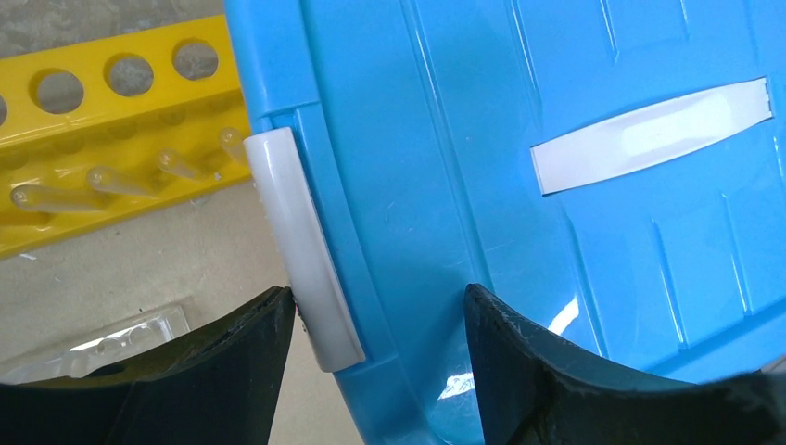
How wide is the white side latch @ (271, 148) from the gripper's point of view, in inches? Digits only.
0.5

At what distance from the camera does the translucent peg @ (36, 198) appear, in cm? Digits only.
19.1

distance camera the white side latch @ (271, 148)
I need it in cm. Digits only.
12.1

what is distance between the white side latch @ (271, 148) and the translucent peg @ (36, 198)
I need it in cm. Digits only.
15.4

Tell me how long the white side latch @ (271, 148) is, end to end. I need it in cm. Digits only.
7.9

